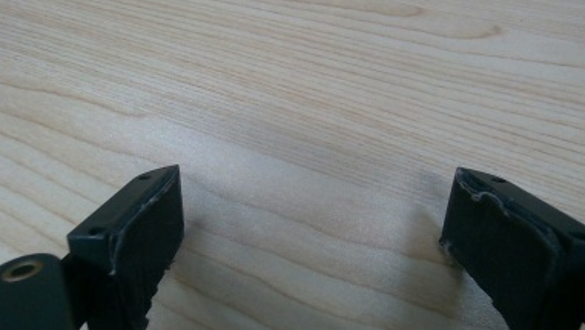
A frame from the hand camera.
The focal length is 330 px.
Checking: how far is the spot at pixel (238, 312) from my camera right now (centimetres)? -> 9.1
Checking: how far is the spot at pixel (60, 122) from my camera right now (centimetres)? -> 11.9
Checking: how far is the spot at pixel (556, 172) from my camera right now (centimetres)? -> 11.5
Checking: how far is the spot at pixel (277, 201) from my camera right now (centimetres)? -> 10.7
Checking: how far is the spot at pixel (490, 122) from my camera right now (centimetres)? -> 12.4
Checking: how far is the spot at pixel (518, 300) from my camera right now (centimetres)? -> 6.6
